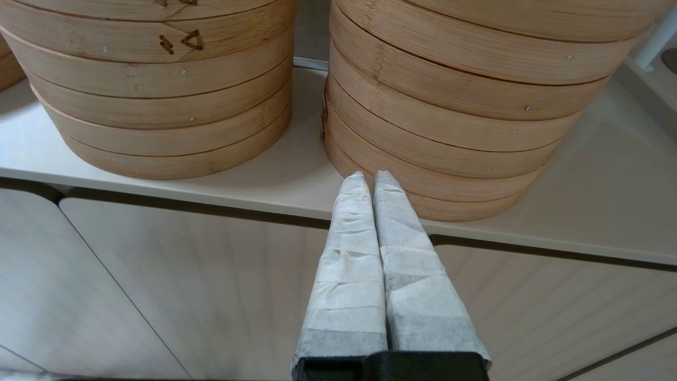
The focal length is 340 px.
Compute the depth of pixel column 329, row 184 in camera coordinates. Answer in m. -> 0.356 meters.
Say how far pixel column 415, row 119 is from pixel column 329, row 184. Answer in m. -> 0.125 meters.
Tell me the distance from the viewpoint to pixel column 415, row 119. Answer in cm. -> 26.4 centimeters.
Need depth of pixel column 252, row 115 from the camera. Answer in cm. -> 33.9 centimeters.
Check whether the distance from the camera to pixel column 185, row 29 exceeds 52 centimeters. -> No.
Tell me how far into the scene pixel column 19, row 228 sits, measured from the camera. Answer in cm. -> 38.7 centimeters.
